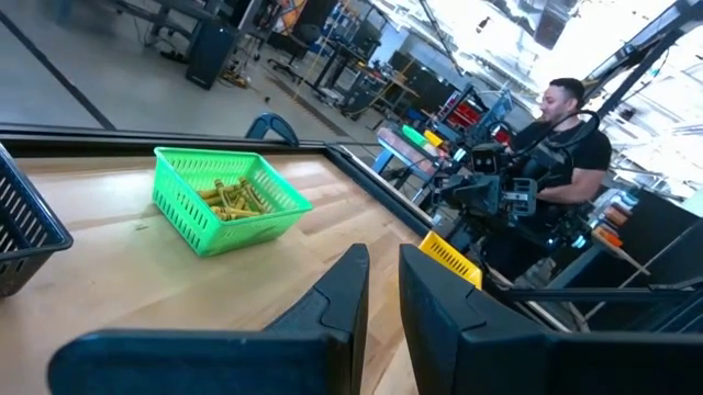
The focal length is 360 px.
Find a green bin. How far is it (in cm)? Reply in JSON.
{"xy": [189, 168], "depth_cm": 38.3}
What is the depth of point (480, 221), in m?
0.73
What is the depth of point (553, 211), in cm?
162.7
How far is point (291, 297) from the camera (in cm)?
37.2
